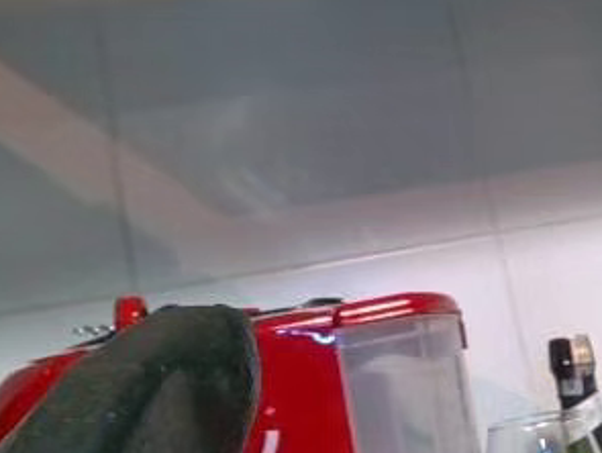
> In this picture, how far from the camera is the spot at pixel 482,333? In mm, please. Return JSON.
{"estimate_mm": 657}
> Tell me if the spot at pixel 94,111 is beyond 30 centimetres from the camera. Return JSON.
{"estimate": true}
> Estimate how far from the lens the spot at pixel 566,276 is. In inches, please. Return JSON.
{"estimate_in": 26.4}
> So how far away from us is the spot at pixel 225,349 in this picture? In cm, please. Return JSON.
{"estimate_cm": 9.2}
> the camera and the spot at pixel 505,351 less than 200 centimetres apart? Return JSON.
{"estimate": true}
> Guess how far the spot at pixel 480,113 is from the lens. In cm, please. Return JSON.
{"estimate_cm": 70.5}
